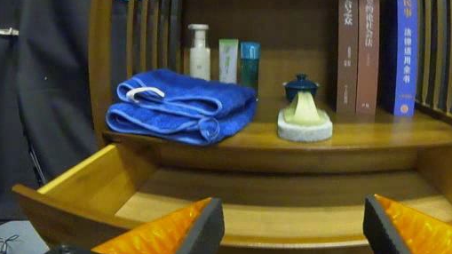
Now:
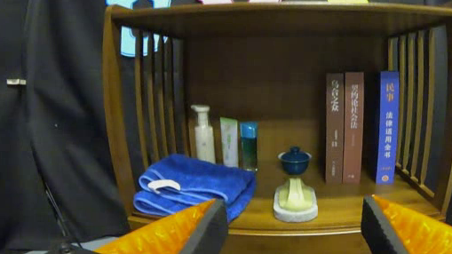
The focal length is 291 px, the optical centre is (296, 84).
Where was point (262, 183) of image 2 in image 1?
[263, 110]
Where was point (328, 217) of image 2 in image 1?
[344, 139]
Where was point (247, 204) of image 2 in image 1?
[245, 125]
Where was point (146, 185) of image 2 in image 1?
[124, 93]
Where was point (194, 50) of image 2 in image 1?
out of view
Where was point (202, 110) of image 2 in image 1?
[200, 28]
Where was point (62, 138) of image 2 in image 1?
[51, 93]
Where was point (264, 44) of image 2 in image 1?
out of view
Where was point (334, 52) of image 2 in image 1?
out of view
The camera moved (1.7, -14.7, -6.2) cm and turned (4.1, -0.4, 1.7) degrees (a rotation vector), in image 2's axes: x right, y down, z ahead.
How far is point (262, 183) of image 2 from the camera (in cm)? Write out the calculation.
Match in image 1: (263, 110)
Lens distortion: too large to triangulate
Depth by eye ≈ 58.7 cm
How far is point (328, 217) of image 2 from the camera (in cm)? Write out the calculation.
Match in image 1: (344, 139)
Lens distortion: too large to triangulate
Depth by eye ≈ 43.7 cm
